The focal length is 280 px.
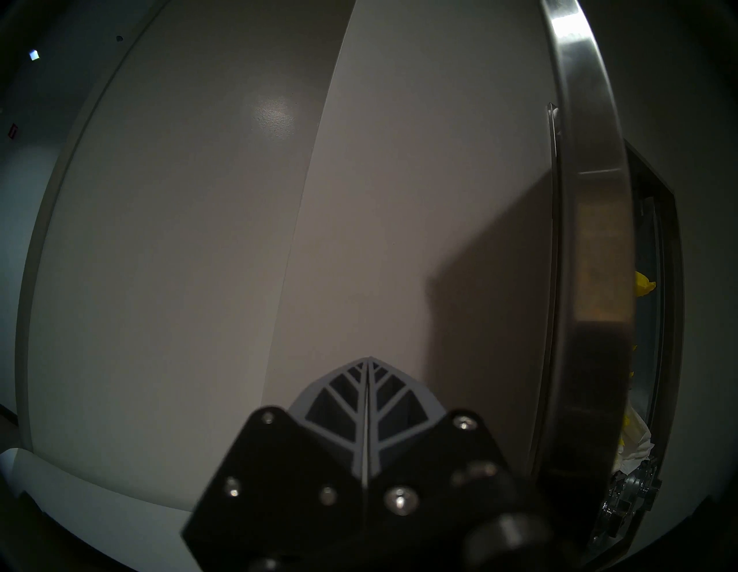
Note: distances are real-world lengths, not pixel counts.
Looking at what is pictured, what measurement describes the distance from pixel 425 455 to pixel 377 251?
0.191m

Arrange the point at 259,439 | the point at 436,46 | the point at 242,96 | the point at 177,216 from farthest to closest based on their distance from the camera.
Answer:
the point at 242,96, the point at 177,216, the point at 436,46, the point at 259,439

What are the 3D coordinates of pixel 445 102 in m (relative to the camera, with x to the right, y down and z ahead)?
(0.084, -0.199, 0.281)

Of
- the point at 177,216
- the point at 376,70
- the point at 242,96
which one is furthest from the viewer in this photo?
the point at 242,96

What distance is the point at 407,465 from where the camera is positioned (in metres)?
0.062

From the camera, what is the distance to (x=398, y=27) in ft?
0.896

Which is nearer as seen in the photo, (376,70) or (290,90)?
(376,70)

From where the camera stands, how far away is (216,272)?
0.449 meters

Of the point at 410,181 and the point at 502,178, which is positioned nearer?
the point at 410,181

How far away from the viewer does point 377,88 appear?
0.842 feet

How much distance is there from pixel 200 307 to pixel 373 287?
0.344 metres

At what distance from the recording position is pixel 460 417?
7.7cm

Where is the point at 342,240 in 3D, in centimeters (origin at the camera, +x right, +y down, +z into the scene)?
(-2.1, -3.9, 23.3)

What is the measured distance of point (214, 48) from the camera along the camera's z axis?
0.463 metres

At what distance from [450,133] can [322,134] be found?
0.135 meters

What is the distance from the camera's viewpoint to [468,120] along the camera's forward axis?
0.945 ft

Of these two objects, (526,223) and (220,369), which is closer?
(526,223)

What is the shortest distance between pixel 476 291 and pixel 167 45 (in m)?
0.735

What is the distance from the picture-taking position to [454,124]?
0.923ft

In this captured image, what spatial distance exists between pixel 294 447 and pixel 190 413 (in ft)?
1.547

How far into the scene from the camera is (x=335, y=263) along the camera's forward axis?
0.753ft

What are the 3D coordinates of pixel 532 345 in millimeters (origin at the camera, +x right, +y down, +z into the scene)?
(178, 63, 289)

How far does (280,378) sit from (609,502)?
0.427 metres
